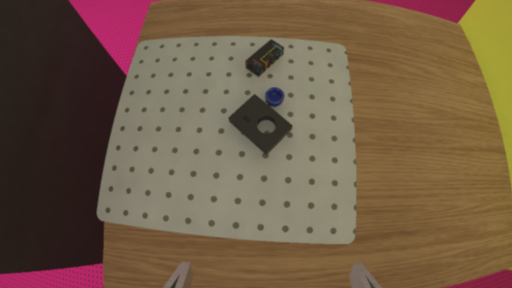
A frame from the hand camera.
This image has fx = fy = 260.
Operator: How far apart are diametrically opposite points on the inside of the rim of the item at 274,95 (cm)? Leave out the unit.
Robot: 2.4
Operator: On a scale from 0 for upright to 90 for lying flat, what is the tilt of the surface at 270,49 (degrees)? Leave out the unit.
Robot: 90
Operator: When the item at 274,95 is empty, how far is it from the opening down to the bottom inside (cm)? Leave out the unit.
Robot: 1.2
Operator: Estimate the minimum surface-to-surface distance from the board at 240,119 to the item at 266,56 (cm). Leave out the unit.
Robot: 4.6
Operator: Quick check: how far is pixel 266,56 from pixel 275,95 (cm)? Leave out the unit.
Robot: 7.6
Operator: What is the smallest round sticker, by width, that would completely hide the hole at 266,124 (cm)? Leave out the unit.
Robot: 3.2
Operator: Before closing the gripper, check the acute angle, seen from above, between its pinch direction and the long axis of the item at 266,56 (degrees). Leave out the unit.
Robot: 49
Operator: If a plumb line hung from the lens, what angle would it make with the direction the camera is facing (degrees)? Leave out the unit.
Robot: 19
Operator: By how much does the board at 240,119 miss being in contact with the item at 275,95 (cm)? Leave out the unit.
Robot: 0.5
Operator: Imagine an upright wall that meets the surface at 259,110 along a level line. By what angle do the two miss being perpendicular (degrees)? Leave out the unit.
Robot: 0
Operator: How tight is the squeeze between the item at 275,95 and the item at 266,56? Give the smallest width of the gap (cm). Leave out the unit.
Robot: 3.9
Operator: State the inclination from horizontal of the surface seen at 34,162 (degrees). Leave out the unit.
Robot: 90
